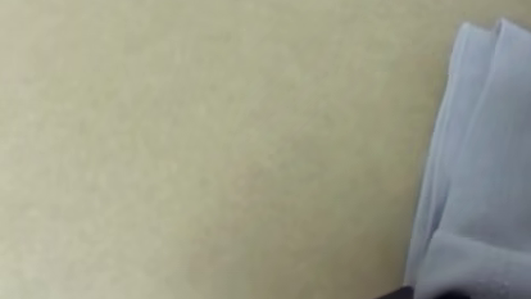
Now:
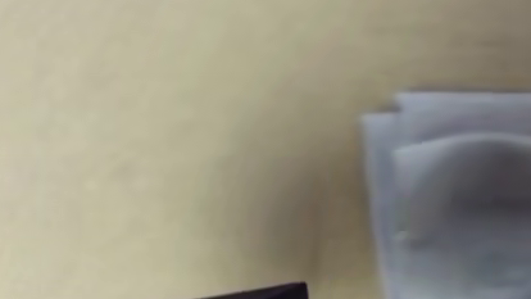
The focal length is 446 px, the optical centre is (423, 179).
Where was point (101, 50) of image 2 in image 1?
out of view
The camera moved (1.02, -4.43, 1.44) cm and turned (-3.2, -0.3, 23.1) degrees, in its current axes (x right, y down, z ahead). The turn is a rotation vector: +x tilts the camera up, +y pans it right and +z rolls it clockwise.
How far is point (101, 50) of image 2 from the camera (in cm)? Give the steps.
In image 1: out of view, so can't triangulate
Estimated depth: about 14.3 cm
